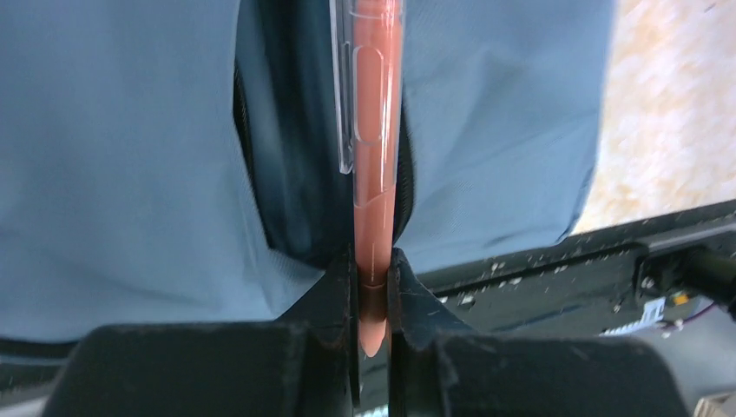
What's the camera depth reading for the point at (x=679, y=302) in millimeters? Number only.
539
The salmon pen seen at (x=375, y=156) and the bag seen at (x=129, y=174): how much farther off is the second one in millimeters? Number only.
80
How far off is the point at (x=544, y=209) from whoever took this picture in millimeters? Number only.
235
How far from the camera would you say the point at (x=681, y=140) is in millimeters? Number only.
442
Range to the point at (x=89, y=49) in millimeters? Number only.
151
